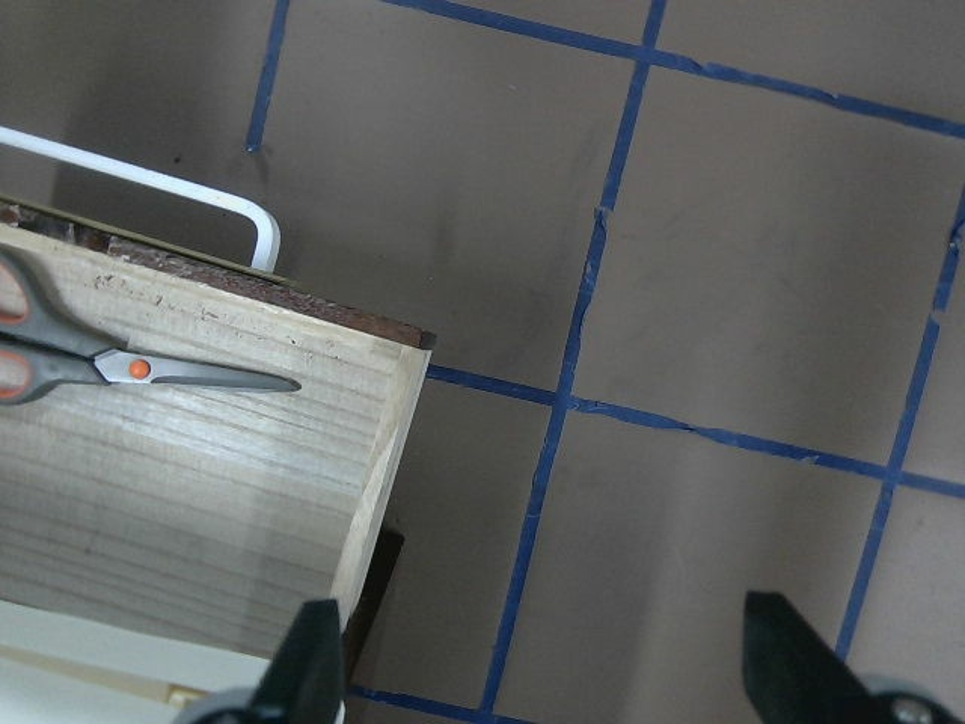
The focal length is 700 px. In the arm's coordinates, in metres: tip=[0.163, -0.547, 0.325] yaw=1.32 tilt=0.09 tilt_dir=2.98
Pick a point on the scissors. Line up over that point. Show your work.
Scissors: at (49, 350)
Spot straight below the gripper: (508, 432)
Error right in the image ≈ -0.240 m
Error up in the image ≈ 0.063 m
Image right, in the arm's axes = (cos(yaw), sin(yaw)) = (cos(1.32), sin(1.32)) = (0.248, 0.969)
Image up, in the arm's axes = (-sin(yaw), cos(yaw)) = (-0.969, 0.248)
Move = error right * image right + error up * image up = -0.240 * (0.248, 0.969) + 0.063 * (-0.969, 0.248) = (-0.121, -0.217) m
Goal = tip + move = (0.163, -0.547) + (-0.121, -0.217) = (0.042, -0.764) m
Distance to move = sqrt((-0.121)^2 + (-0.217)^2) = 0.248 m
Lined up already (within 0.02 m)? 0.248 >= 0.02, so no
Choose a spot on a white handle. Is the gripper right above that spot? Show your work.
White handle: at (269, 234)
Spot straight below the gripper: (508, 432)
Error right in the image ≈ -0.118 m
Error up in the image ≈ 0.118 m
Image right, in the arm's axes = (cos(yaw), sin(yaw)) = (cos(1.32), sin(1.32)) = (0.248, 0.969)
Image up, in the arm's axes = (-sin(yaw), cos(yaw)) = (-0.969, 0.248)
Move = error right * image right + error up * image up = -0.118 * (0.248, 0.969) + 0.118 * (-0.969, 0.248) = (-0.144, -0.085) m
Goal = tip + move = (0.163, -0.547) + (-0.144, -0.085) = (0.019, -0.632) m
Distance to move = sqrt((-0.144)^2 + (-0.085)^2) = 0.167 m
Lined up (within 0.02 m)? 0.167 >= 0.02, so no
